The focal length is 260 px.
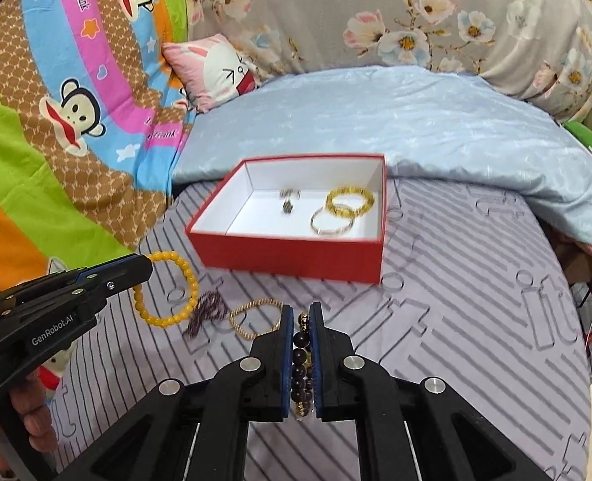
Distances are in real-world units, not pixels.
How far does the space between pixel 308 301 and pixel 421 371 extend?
13.9cm

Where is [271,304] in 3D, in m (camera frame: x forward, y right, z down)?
(0.282, -0.028, 0.070)

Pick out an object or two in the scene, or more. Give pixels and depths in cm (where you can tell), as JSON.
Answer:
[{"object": "gold bead bracelet", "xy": [254, 317]}, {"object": "dark purple bead string", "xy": [208, 309]}, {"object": "pink pillow", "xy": [216, 71], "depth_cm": 82.3}, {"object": "dark bead bracelet", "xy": [303, 355]}, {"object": "grey striped bed cover", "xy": [448, 303], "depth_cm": 23.6}]

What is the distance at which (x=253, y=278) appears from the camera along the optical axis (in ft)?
1.025

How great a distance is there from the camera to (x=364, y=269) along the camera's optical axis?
26.0cm

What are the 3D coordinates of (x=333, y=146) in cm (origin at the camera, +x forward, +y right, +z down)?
(46.1, 6.9, -17.5)

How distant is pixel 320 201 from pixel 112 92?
63.9 cm

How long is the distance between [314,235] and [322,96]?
0.602 metres

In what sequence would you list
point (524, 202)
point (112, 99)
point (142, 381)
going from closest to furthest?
point (142, 381), point (524, 202), point (112, 99)

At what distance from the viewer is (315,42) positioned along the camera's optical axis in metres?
0.880

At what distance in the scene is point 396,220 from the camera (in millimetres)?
341

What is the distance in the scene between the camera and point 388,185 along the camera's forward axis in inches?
15.79

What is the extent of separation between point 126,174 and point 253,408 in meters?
0.580

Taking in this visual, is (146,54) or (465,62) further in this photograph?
(465,62)

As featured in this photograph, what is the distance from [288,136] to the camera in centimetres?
52.3

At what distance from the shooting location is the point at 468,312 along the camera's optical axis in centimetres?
22.2

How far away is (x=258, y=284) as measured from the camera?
30.5 centimetres

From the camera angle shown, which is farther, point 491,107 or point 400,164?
point 491,107
